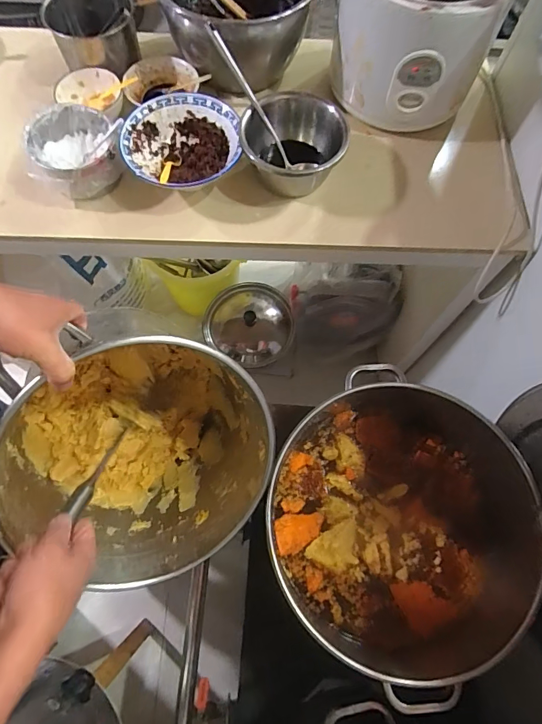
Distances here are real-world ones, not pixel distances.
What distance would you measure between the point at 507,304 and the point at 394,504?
42.9 centimetres

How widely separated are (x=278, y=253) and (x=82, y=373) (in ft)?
1.224

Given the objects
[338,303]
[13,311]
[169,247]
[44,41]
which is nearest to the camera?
[13,311]

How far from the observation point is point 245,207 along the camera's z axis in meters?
0.697

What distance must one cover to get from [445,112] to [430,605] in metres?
0.828

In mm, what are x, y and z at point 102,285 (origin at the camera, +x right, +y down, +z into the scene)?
(-443, -201, 1080)

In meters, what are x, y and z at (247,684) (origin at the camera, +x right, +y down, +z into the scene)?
(-0.046, 0.617, 0.786)

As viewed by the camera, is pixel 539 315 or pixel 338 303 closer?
pixel 539 315

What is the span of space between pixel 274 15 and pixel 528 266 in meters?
0.581

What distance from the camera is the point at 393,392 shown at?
0.705m

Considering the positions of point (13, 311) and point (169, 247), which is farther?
point (169, 247)

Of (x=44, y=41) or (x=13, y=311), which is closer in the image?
(x=13, y=311)

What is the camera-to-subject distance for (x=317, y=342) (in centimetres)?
132.6

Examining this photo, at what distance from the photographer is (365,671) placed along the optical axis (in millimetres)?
467

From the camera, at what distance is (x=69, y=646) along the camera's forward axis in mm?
1080

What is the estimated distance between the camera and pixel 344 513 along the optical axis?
632 mm

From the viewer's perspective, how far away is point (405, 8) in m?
0.600

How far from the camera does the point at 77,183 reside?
634 millimetres

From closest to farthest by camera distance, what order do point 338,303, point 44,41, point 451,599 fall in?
point 451,599 → point 44,41 → point 338,303

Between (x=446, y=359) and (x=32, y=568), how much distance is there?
0.807m

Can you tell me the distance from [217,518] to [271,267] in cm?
112.7

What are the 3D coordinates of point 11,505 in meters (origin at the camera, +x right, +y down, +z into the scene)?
(-0.279, 0.154, 0.440)

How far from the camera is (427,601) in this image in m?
0.593
